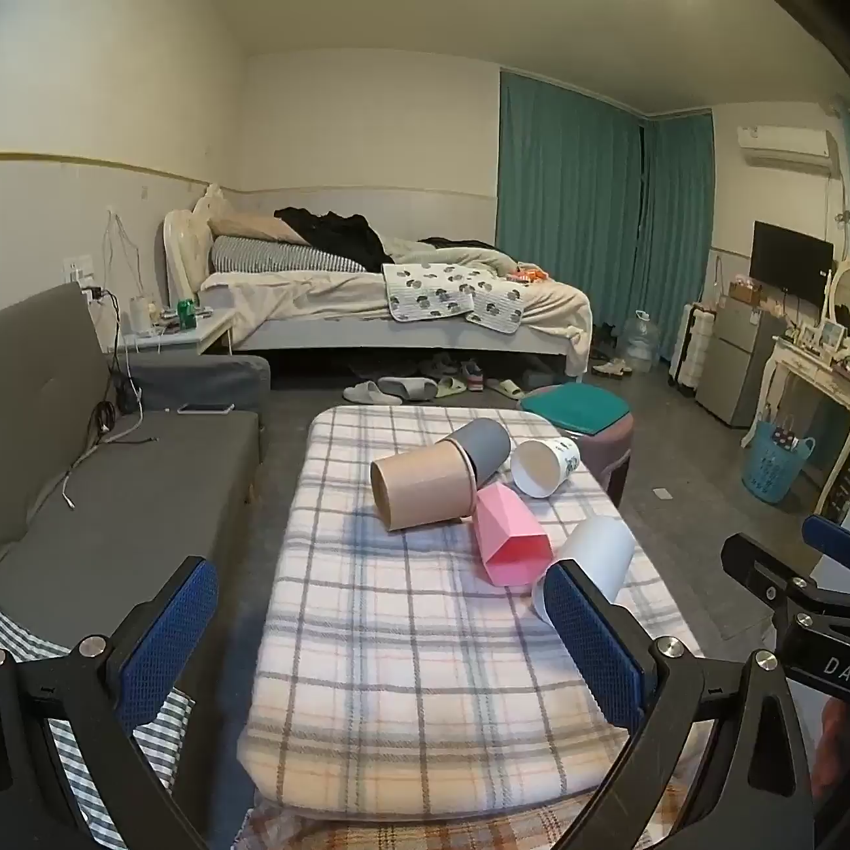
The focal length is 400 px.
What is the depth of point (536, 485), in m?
0.46
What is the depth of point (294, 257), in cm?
180.6
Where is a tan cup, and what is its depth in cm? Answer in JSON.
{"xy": [425, 485], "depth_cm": 38.1}
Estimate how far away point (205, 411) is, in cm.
109.9
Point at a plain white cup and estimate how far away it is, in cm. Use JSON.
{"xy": [541, 464], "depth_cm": 45.2}
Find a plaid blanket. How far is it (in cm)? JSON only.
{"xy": [414, 688], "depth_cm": 25.8}
